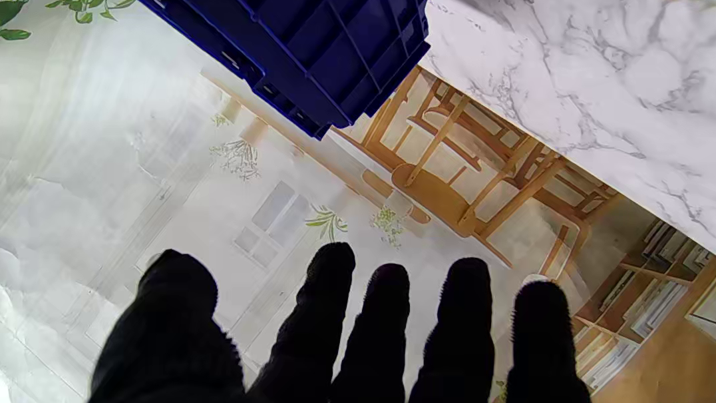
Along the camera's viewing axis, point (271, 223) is 66.3 centimeters out.
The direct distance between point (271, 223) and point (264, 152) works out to 13.3 centimeters.
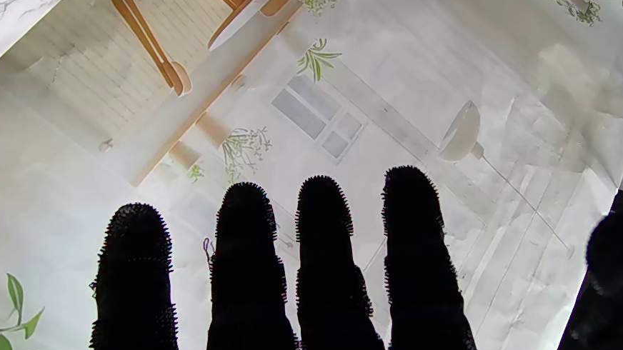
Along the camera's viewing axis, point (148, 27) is 54.8 centimeters out.
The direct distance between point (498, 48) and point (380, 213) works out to 45.6 centimeters.
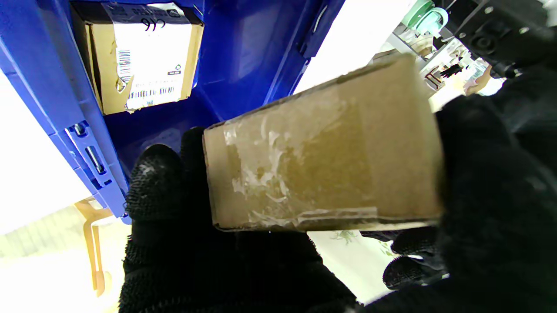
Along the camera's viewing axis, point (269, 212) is 8.4 centimeters out.
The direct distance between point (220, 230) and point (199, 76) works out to 31.3 centimeters.
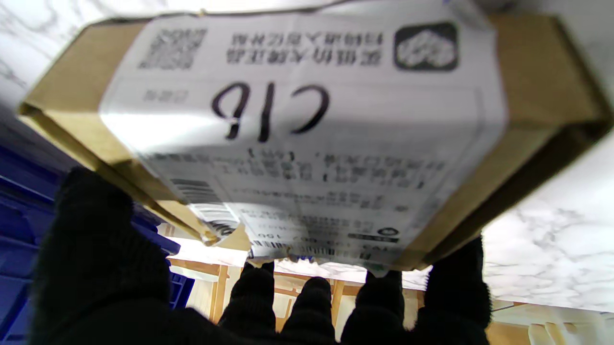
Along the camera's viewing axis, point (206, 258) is 41.1 centimeters out.
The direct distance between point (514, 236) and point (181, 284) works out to 26.7 centimeters.
